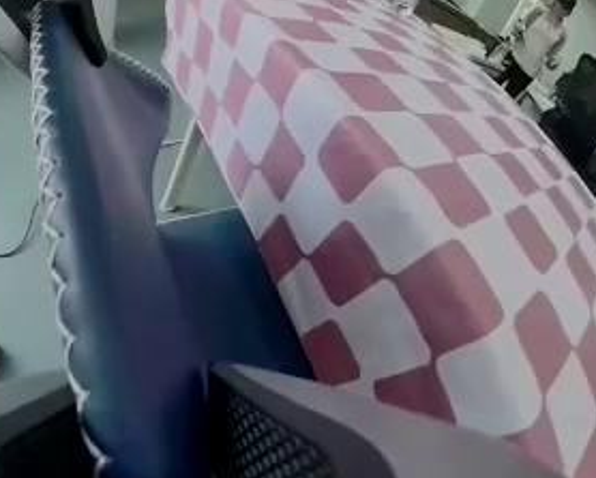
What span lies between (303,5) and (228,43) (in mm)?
151

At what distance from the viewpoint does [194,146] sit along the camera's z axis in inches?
32.14

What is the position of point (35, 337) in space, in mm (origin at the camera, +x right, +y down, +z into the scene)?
(-635, 275, 618)

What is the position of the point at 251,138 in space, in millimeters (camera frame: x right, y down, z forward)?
(-56, -134, 418)

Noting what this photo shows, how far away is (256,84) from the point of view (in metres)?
0.38

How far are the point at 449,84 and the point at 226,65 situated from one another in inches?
13.57

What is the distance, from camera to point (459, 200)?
0.30m

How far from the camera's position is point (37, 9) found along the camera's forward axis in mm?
110

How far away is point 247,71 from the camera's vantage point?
0.39 m

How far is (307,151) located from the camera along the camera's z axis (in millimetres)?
340

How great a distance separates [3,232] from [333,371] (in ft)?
3.14

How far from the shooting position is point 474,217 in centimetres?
29.8

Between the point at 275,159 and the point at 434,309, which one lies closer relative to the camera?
the point at 434,309

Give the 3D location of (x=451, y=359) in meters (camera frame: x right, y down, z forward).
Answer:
(0.121, 0.091, 0.254)

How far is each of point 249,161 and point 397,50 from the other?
0.988ft

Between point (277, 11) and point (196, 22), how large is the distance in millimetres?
166

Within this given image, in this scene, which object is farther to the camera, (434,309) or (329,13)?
(329,13)

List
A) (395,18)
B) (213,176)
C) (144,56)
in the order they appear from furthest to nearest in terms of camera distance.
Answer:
(144,56) → (213,176) → (395,18)

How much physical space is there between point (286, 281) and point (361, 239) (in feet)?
0.47

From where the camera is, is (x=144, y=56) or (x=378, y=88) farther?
(x=144, y=56)

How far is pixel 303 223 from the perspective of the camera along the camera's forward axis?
14.60 inches

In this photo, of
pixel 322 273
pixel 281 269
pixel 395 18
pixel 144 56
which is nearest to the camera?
pixel 322 273

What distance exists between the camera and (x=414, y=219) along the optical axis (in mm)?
269
